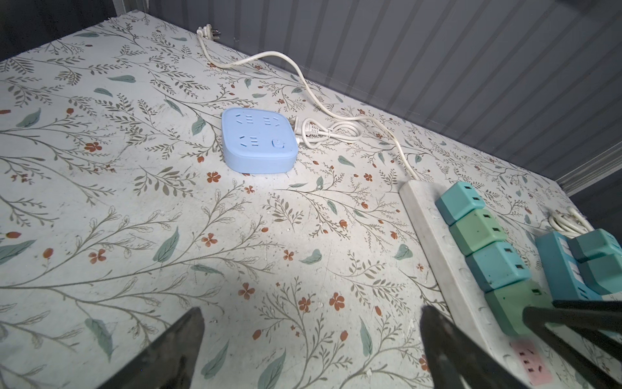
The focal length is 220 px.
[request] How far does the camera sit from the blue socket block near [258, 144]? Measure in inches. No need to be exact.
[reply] Approximately 11 inches
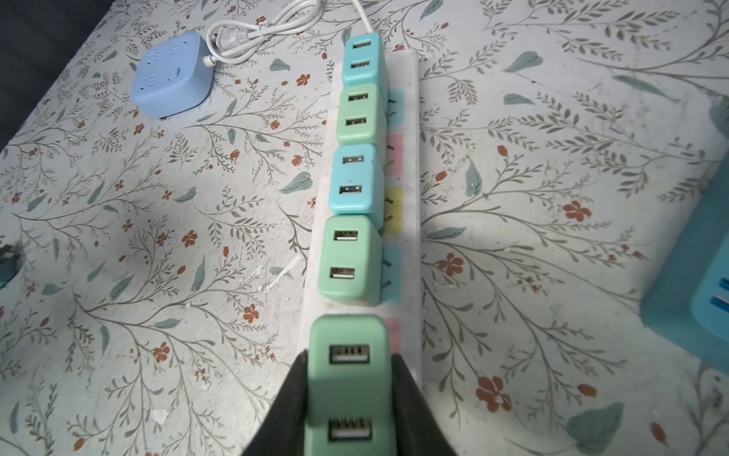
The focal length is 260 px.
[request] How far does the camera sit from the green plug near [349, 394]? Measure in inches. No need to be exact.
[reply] Approximately 3 inches
